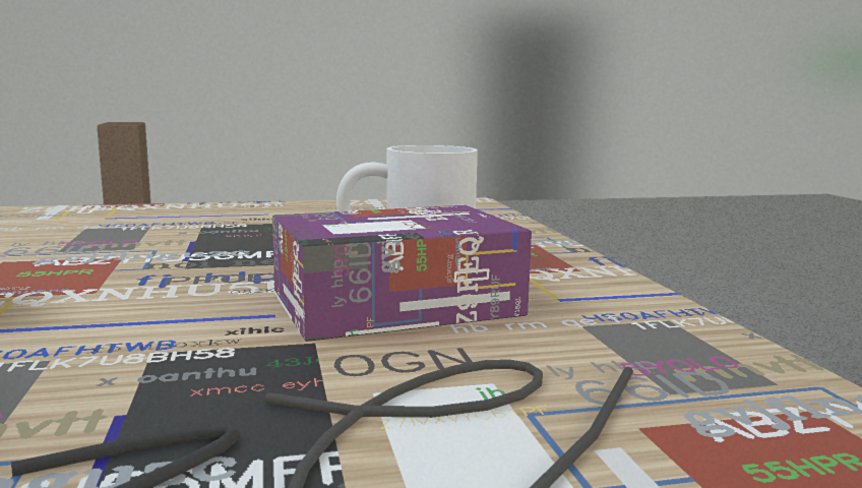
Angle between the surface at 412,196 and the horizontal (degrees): 90
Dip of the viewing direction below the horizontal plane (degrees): 13
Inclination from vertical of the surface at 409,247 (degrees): 0
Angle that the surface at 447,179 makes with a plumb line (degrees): 0
